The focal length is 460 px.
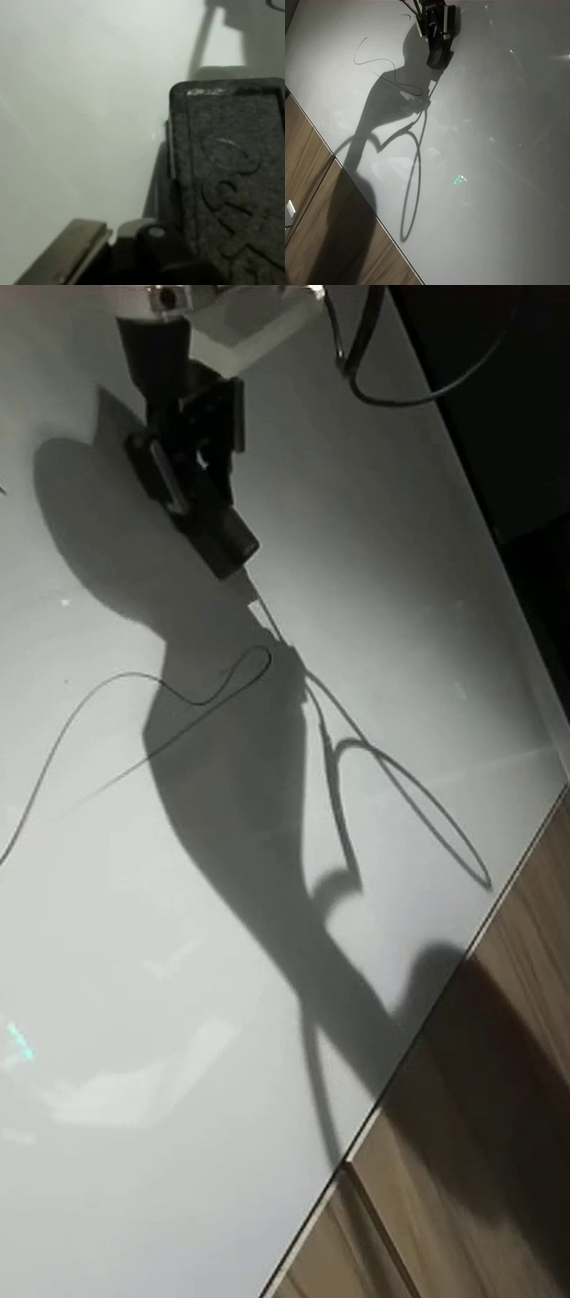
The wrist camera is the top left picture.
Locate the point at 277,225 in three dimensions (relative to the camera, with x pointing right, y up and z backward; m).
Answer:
(0.043, -0.027, -0.144)

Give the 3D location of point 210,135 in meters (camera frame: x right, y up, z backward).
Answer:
(0.025, 0.003, -0.166)

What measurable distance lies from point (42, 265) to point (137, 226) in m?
0.033

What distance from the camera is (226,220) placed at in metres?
0.145

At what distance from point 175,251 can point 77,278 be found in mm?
24

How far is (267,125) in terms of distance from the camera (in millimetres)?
168

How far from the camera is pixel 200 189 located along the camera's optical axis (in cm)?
15.3

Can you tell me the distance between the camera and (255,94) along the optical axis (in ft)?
0.582

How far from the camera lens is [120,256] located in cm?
12.1

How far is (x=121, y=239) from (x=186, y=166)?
0.134 ft

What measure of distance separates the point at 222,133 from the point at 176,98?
0.076 feet

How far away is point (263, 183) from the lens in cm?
15.4

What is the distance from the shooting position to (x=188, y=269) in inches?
3.91

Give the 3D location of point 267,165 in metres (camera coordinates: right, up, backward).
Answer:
(0.044, -0.008, -0.158)

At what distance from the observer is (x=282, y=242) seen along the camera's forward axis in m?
0.141

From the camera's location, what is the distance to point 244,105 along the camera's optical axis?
0.571 feet
